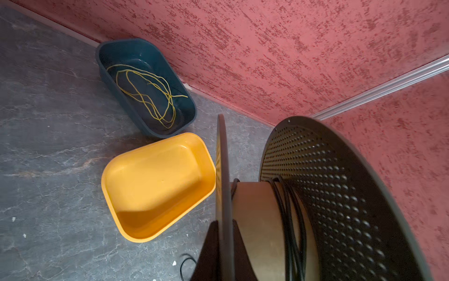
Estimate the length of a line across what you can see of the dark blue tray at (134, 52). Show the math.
Real size ≈ 16.9 cm
Edges: (119, 103), (170, 66)
Size in pixels = √((170 − 119)² + (103 − 66)²) = 63 px
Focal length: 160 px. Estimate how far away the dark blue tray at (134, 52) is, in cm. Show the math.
Depth = focal length × real size / size in pixels = 160 × 16.9 / 63 = 42.9 cm
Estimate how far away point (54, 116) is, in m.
0.312
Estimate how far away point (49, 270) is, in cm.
25.3
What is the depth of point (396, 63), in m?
0.530
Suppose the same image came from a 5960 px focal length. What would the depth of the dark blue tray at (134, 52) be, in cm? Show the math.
Depth = focal length × real size / size in pixels = 5960 × 16.9 / 63 = 1598.8 cm
